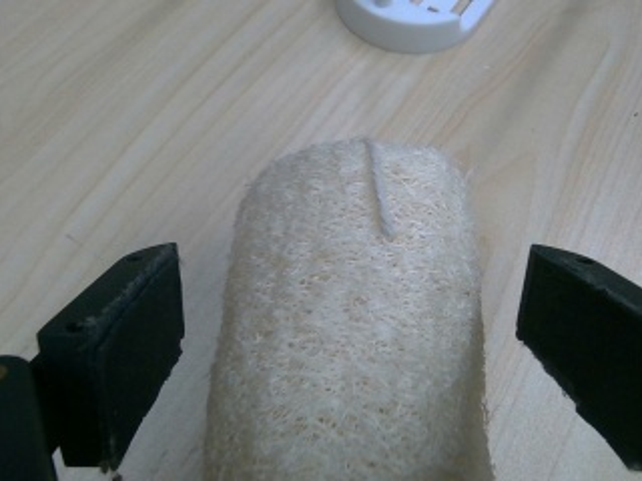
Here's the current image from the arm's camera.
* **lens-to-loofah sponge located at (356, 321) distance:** 0.085 meters
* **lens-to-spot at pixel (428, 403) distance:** 0.081 meters
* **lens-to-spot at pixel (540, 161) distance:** 0.167 meters
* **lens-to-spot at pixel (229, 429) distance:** 0.080 meters
